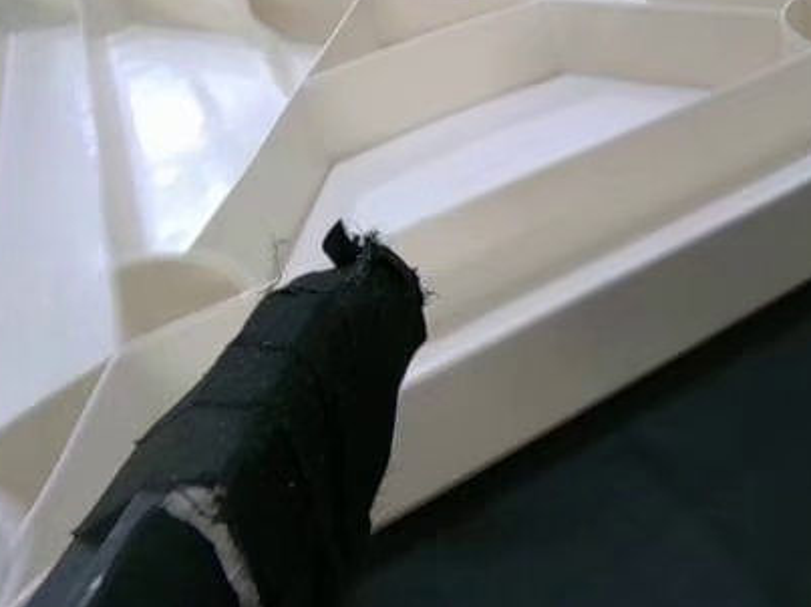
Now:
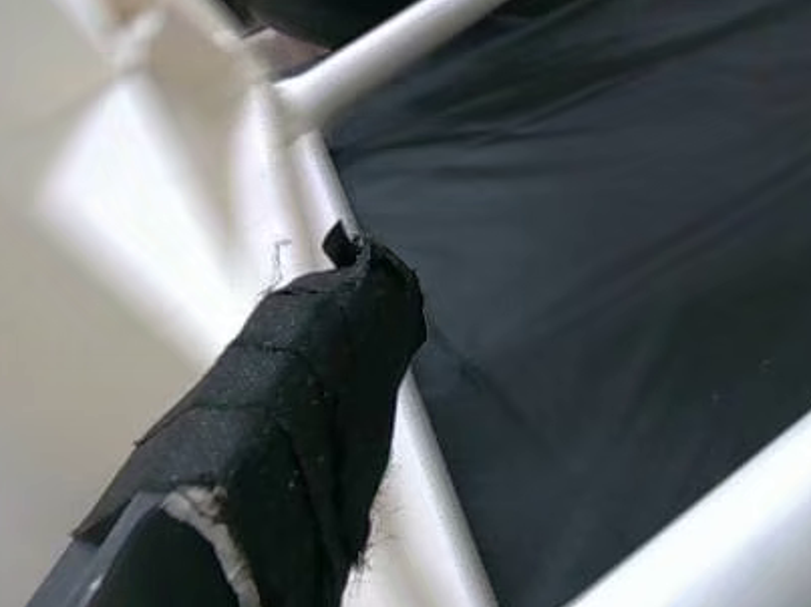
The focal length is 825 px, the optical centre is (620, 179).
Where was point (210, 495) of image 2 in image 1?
on the gripper
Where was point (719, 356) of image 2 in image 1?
hidden
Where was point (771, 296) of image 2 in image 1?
hidden
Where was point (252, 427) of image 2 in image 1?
on the gripper
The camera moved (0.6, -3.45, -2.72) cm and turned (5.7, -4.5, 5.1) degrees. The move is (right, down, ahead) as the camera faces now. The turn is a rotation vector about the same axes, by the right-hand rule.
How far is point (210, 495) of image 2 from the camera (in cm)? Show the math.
Match in image 1: it moves with the camera, so can't triangulate
Estimated depth ≈ 5.9 cm
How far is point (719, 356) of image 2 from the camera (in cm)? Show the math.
Match in image 1: hidden, so can't triangulate
Estimated depth ≈ 29.9 cm
